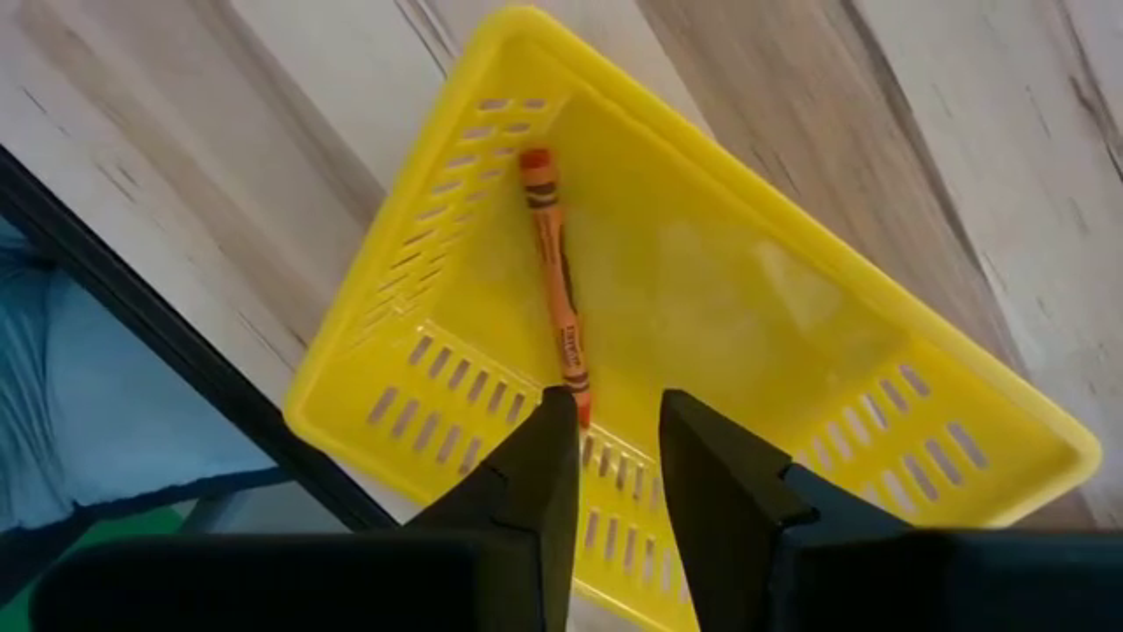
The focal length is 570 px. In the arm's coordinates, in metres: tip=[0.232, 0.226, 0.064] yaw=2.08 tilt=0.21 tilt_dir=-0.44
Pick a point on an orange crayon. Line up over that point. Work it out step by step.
Orange crayon: at (558, 280)
Where the gripper would land: (648, 270)
Gap right in the picture ≈ -0.025 m
Gap up in the picture ≈ -0.002 m
Picture right, in the arm's axes = (cos(yaw), sin(yaw)) = (cos(2.08), sin(2.08)) = (-0.487, 0.873)
Picture up, in the arm's axes = (-sin(yaw), cos(yaw)) = (-0.873, -0.487)
Move = gap right × picture right + gap up × picture up = -0.025 × (-0.487, 0.873) + (-0.002) × (-0.873, -0.487) = (0.014, -0.021) m
Goal = tip + move = (0.232, 0.226) + (0.014, -0.021) = (0.246, 0.205) m
Distance to move = √(0.014² + (-0.021)²) = 0.025 m
Lined up before moving (within 0.02 m)? 0.025 ≥ 0.02, so no
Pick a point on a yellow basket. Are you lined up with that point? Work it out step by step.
Yellow basket: at (843, 422)
Where the gripper would land: (648, 270)
Gap right in the picture ≈ 0.065 m
Gap up in the picture ≈ -0.044 m
Picture right, in the arm's axes = (cos(yaw), sin(yaw)) = (cos(2.08), sin(2.08)) = (-0.487, 0.873)
Picture up, in the arm's axes = (-sin(yaw), cos(yaw)) = (-0.873, -0.487)
Move = gap right × picture right + gap up × picture up = 0.065 × (-0.487, 0.873) + (-0.044) × (-0.873, -0.487) = (0.007, 0.078) m
Goal = tip + move = (0.232, 0.226) + (0.007, 0.078) = (0.239, 0.304) m
Distance to move = √(0.007² + 0.078²) = 0.078 m
Lined up (within 0.02 m)? 0.078 ≥ 0.02, so no
